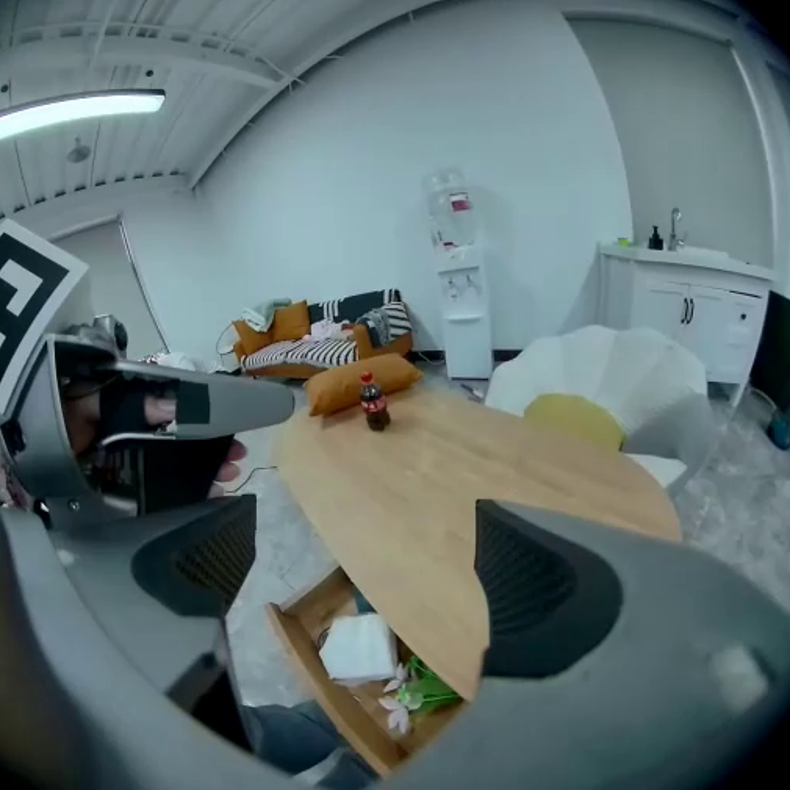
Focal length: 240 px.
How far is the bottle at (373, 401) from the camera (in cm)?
60.6
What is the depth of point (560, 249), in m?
1.054
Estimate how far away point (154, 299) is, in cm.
211.9
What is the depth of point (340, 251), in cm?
182.3
